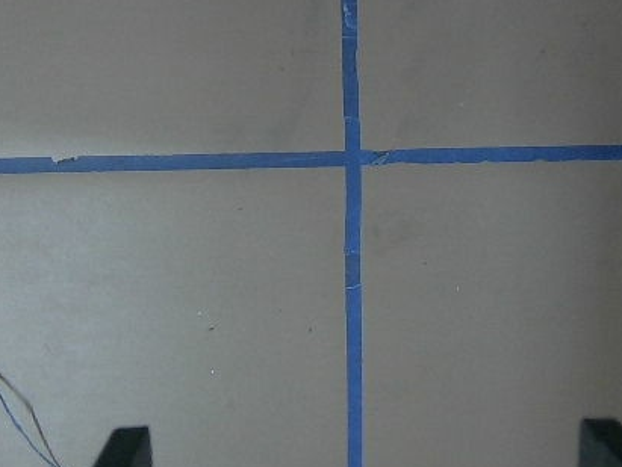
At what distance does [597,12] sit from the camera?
1.457 ft

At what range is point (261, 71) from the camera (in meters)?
0.440

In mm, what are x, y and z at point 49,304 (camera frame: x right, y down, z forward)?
(-168, 46, 457)

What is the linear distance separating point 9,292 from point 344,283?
215 millimetres

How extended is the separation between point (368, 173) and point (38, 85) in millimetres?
215

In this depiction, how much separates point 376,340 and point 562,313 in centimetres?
12.6

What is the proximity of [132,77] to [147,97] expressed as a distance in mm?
15

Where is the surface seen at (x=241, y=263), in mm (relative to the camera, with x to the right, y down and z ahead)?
(-45, 19, 459)

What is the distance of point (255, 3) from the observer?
0.433m

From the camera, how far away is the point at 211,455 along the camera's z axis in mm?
478

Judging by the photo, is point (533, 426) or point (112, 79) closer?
point (112, 79)

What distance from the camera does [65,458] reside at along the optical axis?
1.553 ft

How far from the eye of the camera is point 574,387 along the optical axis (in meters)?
0.483

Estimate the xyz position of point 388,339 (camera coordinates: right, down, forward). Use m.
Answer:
(0.051, 0.070, 0.471)

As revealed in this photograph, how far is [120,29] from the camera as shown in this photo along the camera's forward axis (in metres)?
0.431

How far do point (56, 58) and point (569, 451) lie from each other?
16.77 inches

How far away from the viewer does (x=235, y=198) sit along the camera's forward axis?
45.2 cm

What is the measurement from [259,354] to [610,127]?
273 mm

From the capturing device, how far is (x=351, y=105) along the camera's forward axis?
1.463 ft

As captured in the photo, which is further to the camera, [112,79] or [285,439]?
[285,439]

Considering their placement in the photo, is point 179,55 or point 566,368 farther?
point 566,368
